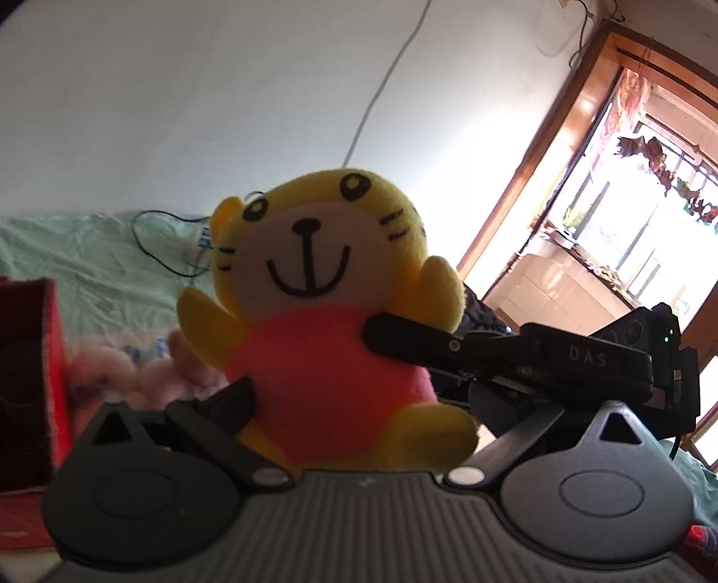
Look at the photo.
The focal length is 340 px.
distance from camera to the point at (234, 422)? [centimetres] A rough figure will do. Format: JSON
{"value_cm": 11}
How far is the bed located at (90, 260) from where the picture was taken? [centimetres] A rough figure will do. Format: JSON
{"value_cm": 36}
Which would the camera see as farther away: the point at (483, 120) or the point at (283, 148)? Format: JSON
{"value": "point at (483, 120)"}
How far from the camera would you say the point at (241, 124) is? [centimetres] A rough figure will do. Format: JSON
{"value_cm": 55}
